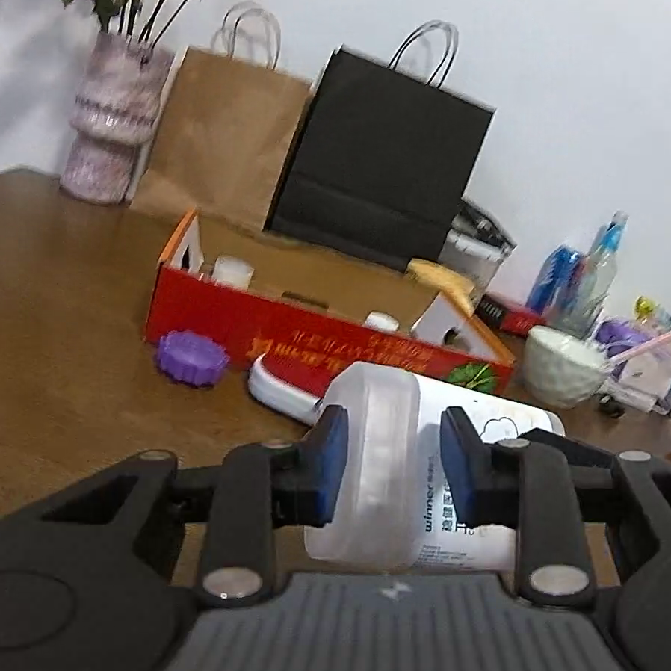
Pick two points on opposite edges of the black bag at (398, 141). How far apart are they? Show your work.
Real size ~ 25.6 cm
Endpoints: (310, 109), (472, 168)
Size in pixels = sqrt((472 - 310)**2 + (168 - 109)**2) = 172 px
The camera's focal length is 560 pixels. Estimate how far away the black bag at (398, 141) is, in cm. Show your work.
Depth = focal length * real size / size in pixels = 560 * 25.6 / 172 = 83.3 cm
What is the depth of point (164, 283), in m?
0.415
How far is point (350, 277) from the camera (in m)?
0.690
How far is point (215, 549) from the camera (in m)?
0.067
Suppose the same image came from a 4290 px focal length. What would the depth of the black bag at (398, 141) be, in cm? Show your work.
Depth = focal length * real size / size in pixels = 4290 * 25.6 / 172 = 638.5 cm
